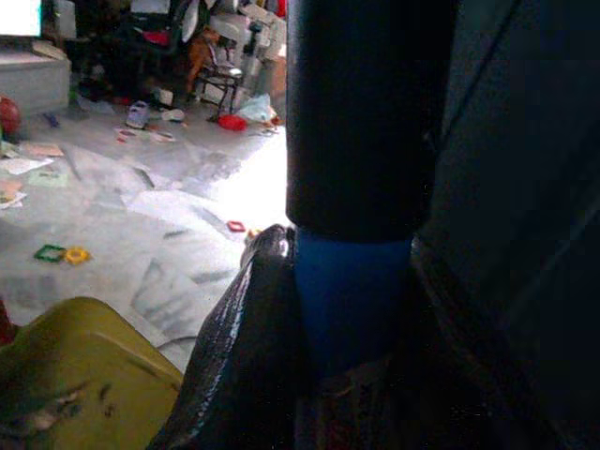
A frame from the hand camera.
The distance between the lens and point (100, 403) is 59.2 cm.
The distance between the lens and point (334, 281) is 6.2 cm.
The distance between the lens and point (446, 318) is 6.0 cm.
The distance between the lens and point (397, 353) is 6.8 cm.
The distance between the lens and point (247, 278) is 6.9 cm.
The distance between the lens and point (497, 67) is 40.8 cm.
